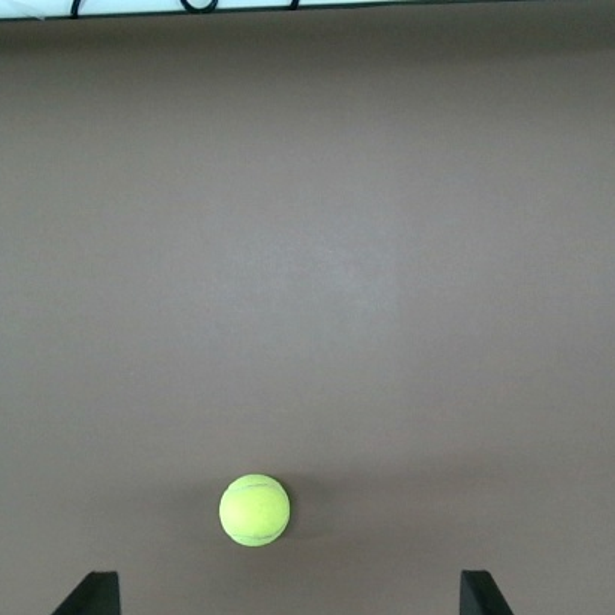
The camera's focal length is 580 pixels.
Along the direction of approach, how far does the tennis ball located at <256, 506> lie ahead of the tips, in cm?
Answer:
Approximately 34.6 cm
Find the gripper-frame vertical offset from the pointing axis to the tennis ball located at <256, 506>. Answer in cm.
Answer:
9.6 cm down
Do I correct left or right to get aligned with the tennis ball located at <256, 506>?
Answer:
Left
